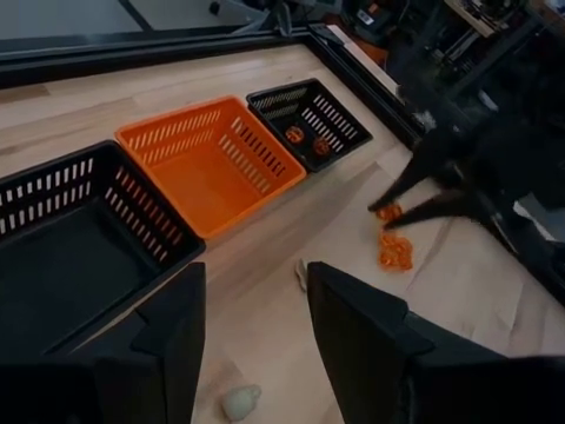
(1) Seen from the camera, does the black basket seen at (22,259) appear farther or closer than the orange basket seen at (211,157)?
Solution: Closer.
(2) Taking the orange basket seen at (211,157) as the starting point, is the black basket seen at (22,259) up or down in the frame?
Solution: Down.
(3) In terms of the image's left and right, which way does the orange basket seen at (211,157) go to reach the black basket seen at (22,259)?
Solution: Left.
